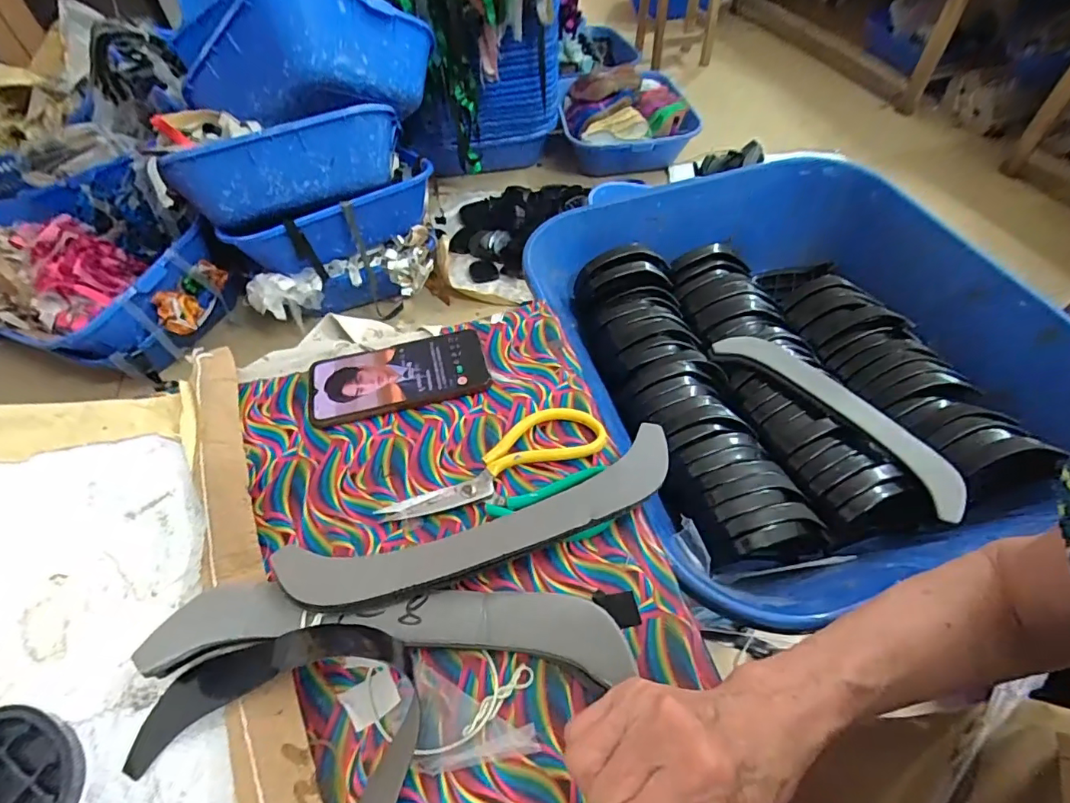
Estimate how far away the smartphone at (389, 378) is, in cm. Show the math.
Edge pixels: (308, 398), (485, 358)
Real size across the view ≈ 17.0 cm
Size in the image = √((485 - 308)² + (398 - 358)²) = 181 px
Focal length ≈ 500 px
Distance = focal length · real size / size in the image = 500 · 17.0 / 181 = 47.0 cm
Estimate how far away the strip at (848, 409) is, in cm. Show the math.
Edge pixels: (724, 338), (965, 511)
Real size across the view ≈ 33.2 cm
Size in the image = √((965 - 724)² + (511 - 338)²) = 297 px
Distance = focal length · real size / size in the image = 500 · 33.2 / 297 = 55.9 cm
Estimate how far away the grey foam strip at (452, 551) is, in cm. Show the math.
Edge pixels: (285, 593), (668, 463)
Real size across the view ≈ 28.9 cm
Size in the image = √((668 - 285)² + (593 - 463)²) = 404 px
Distance = focal length · real size / size in the image = 500 · 28.9 / 404 = 35.8 cm
